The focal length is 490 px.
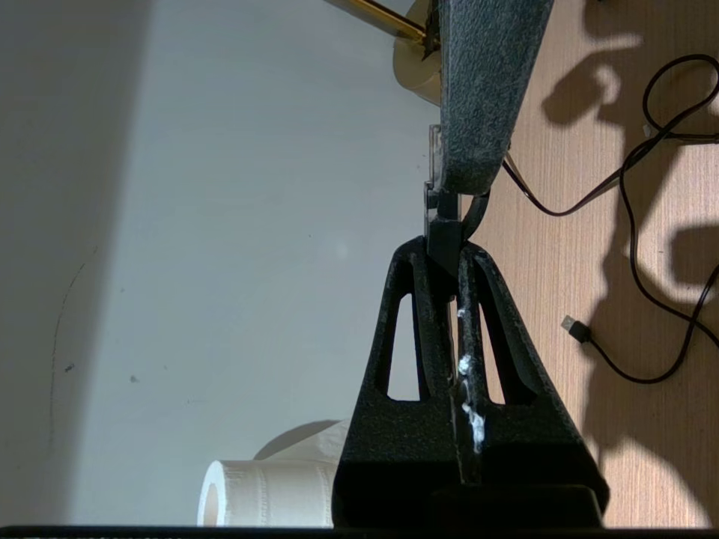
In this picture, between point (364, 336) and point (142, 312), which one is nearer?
point (142, 312)

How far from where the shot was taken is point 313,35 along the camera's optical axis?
0.54m

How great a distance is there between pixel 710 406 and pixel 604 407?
0.09m

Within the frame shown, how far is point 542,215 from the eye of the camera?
500 millimetres

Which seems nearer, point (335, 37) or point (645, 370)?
point (645, 370)

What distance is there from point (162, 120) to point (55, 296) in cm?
17.4

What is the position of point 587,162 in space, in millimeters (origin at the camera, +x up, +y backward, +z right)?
(107, -466, 226)

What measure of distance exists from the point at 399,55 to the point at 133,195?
0.35 m

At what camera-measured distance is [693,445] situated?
1.139 ft

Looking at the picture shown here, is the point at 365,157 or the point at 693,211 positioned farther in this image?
the point at 365,157

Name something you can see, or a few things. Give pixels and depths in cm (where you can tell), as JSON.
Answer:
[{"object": "thin black cable", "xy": [555, 212]}, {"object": "paper roll", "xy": [269, 495], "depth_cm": 35.7}]

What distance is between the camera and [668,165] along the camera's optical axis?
0.40 meters

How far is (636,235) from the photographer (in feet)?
1.35

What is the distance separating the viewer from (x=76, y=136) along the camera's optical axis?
0.41 meters

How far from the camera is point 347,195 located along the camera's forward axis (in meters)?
0.54

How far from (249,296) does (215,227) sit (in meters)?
0.07

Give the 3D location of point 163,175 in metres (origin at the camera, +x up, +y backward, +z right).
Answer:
(0.083, -0.441, -0.173)

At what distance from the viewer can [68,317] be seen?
0.39m
